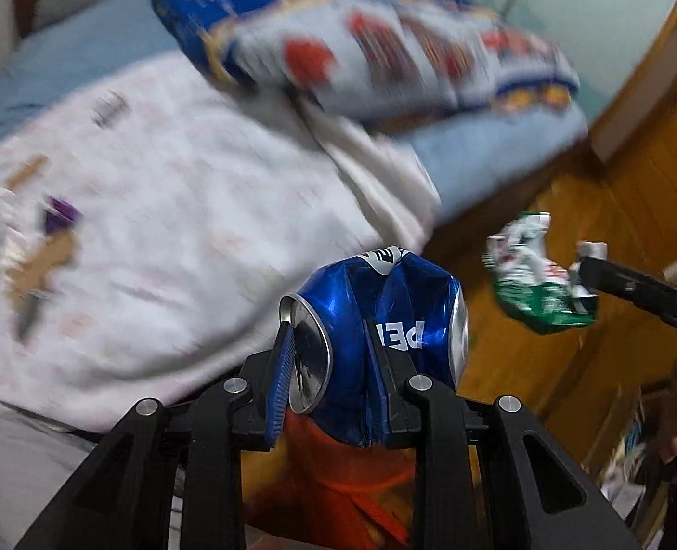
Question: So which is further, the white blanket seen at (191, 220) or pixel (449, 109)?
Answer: pixel (449, 109)

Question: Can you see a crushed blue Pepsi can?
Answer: yes

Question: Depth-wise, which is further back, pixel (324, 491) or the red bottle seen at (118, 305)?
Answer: not in view

